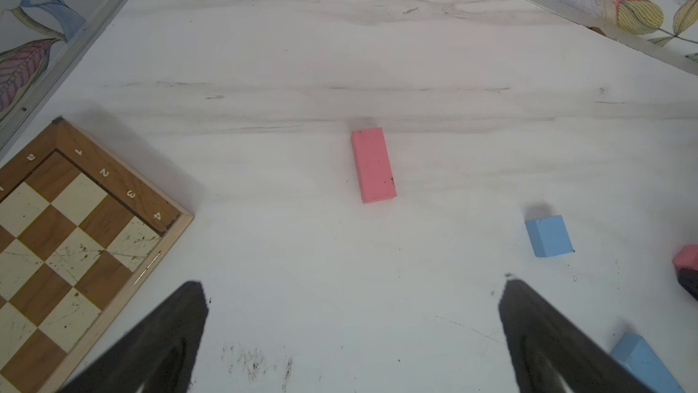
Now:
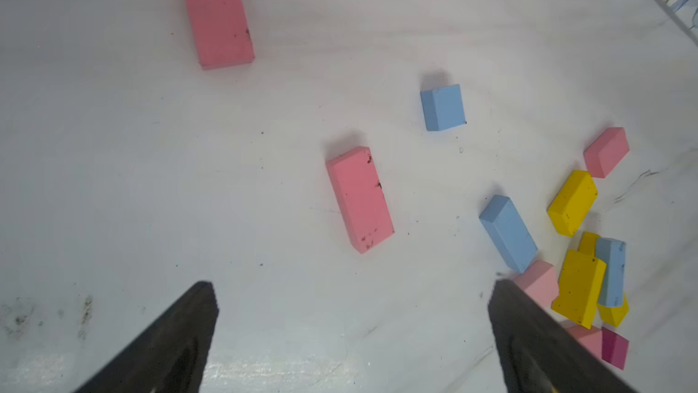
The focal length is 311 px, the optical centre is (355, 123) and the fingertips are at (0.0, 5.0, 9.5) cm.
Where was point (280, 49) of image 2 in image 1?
[413, 189]
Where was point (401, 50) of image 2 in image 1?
[505, 187]
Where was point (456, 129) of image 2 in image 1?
[565, 257]
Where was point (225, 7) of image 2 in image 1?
[379, 164]
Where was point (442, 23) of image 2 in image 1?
[538, 163]
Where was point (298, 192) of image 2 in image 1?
[429, 301]
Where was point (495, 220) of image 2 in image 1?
[628, 360]
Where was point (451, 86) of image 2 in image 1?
[553, 216]
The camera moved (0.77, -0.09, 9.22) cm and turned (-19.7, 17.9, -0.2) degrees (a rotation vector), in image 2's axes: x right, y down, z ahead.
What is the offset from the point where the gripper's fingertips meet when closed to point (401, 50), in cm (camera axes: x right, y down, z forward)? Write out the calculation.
In image 1: (505, 187)
Lens distortion: small, but non-square pixels can throw off triangulation
Depth by eye: about 23.7 cm
Right of the camera: about 3.5 cm
Down from the camera: about -5.2 cm
From the fingertips = (right, down, depth) - fingertips = (3.5, -5.2, 23.7) - (0.0, 5.0, 9.5) = (3.5, -10.2, 14.2) cm
If I closed now, would that point be between the fingertips? no
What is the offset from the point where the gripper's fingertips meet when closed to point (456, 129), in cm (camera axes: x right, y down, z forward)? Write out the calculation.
In image 1: (565, 257)
Lens distortion: small, but non-square pixels can throw off triangulation
Depth by eye: about 26.0 cm
Right of the camera = (x - centre x) * depth / focal length = (456 - 355) * 26.0 / 311 = 8.4 cm
Down from the camera = (y - centre y) * depth / focal length = (129 - 123) * 26.0 / 311 = 0.5 cm
From the fingertips = (right, down, depth) - fingertips = (8.4, 0.5, 26.0) - (0.0, 5.0, 9.5) = (8.4, -4.5, 16.5) cm
If I closed now, would that point be between the fingertips? no
